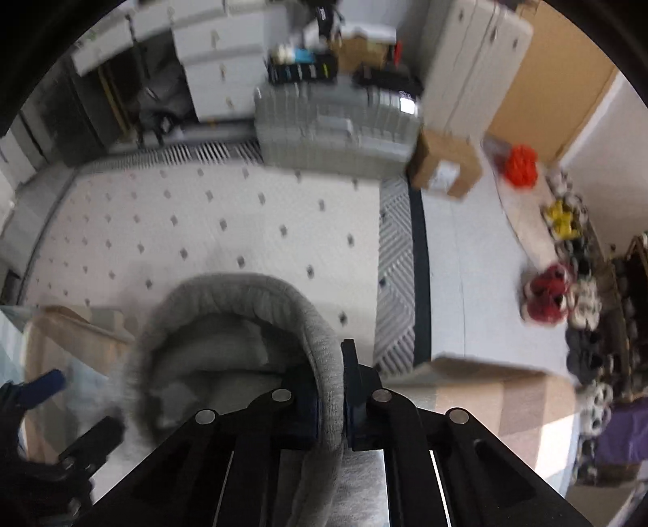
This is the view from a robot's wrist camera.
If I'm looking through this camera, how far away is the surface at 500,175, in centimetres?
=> approx. 86.2 cm
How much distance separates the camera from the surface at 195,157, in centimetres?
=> approx. 71.5 cm
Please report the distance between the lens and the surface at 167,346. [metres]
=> approx. 0.119 m
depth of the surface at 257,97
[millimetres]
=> approx. 464 mm
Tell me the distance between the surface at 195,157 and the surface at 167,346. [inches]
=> approx. 33.6 in
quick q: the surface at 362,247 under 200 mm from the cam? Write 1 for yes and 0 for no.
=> 0
